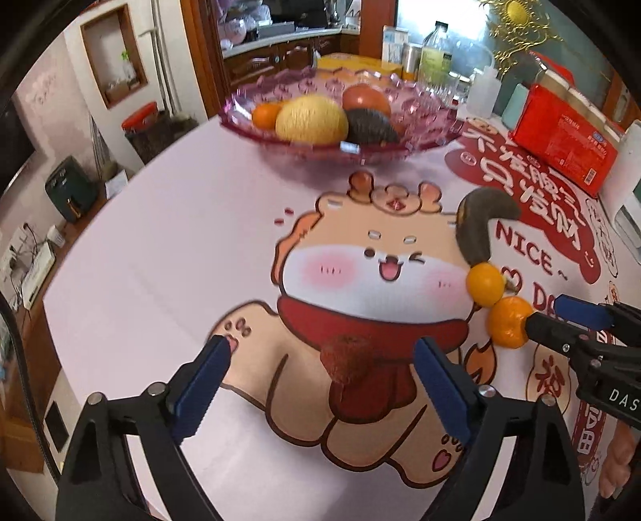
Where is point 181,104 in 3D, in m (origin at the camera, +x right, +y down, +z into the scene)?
(-0.750, -0.914, 0.963)

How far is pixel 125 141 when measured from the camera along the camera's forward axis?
903 millimetres

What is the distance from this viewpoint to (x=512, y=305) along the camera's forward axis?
0.451 feet

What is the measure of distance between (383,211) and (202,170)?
218 millimetres

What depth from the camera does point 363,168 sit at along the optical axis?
25.1cm

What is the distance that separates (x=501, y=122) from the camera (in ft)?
1.24

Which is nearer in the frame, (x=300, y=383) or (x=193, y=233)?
(x=300, y=383)

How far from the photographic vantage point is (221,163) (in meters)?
0.26

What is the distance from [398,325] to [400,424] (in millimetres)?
71

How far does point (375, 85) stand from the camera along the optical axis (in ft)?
0.94

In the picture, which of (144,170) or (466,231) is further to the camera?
(144,170)

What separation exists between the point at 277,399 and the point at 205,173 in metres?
0.25

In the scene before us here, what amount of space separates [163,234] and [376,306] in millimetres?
212

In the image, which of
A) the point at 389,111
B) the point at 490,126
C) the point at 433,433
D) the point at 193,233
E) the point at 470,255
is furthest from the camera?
the point at 490,126

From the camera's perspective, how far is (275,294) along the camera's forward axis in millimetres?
180

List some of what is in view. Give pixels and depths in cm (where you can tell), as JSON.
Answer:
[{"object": "white printed cloth", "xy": [168, 261], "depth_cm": 19.6}, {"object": "pink glass bowl", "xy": [433, 120]}, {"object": "small dark-red fruit", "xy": [347, 357], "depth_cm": 13.1}]

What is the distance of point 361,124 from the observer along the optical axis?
21.0 centimetres

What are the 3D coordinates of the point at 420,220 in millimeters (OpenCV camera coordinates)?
(96, -48, 215)
